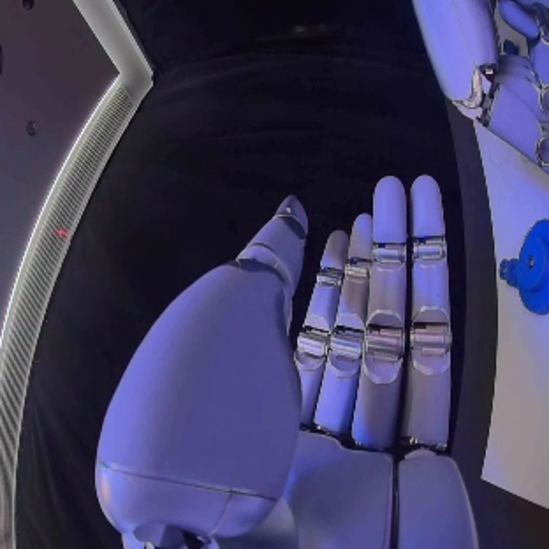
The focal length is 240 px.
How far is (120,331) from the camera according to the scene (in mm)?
653

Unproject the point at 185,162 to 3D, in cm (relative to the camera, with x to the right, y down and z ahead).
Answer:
(-32.8, -33.8, 82.1)

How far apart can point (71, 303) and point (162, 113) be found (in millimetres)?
829

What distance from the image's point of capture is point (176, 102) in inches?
39.66

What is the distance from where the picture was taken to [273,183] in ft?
2.242

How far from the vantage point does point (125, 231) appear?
79.0 centimetres

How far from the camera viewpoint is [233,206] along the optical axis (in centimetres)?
69.0

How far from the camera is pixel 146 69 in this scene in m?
1.234

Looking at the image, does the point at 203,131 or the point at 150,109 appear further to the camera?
the point at 150,109

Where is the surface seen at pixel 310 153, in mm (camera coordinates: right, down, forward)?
(110, -293, 689)

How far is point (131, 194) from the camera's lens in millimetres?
858

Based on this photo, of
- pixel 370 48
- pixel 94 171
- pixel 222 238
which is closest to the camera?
pixel 222 238

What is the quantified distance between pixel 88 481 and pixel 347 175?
43.71 inches

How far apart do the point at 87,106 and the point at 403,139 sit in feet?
5.169

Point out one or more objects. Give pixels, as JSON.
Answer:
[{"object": "gear", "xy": [544, 263]}]

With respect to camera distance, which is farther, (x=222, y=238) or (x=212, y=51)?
(x=212, y=51)

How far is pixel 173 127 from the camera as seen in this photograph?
3.065 feet

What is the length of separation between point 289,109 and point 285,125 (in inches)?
2.88
